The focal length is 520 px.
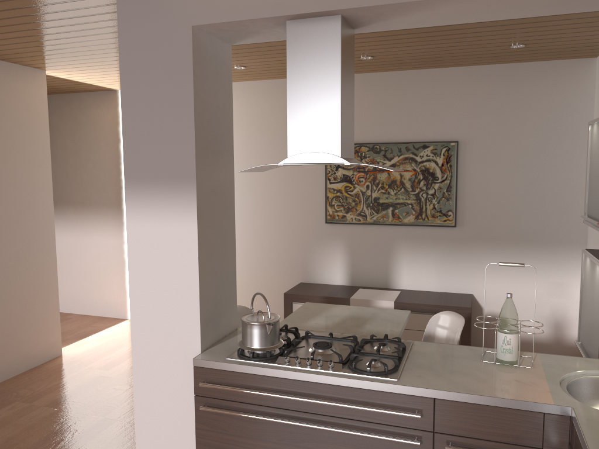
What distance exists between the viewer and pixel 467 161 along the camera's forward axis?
4791mm

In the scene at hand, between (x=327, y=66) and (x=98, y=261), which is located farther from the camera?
(x=98, y=261)

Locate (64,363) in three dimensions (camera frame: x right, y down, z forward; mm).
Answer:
(-2187, 1293, 4830)

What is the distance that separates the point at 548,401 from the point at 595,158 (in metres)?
1.51

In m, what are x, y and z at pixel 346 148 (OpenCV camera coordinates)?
(0.21, -0.34, 2.33)

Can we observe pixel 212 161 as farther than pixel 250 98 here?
No

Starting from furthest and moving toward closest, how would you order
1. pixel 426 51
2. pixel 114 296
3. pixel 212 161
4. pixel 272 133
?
pixel 114 296, pixel 272 133, pixel 426 51, pixel 212 161

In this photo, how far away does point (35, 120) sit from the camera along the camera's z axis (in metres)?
4.68

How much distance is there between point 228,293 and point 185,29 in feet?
4.35

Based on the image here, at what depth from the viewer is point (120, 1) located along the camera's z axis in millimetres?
2444

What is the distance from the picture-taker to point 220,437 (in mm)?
2421

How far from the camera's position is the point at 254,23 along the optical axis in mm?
2311

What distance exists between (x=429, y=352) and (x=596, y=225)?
1177 millimetres

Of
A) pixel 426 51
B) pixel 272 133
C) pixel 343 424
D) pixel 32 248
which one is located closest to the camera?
pixel 343 424

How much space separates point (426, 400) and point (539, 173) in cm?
321

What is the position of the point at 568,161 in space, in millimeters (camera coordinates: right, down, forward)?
(2340, -553, 4517)

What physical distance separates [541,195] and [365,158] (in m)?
1.63

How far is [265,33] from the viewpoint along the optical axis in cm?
247

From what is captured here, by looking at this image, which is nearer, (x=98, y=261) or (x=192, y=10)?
(x=192, y=10)

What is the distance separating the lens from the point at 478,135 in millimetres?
4736

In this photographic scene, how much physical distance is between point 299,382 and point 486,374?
80 centimetres

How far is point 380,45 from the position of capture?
3.88 metres

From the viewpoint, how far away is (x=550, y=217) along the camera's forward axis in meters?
4.61
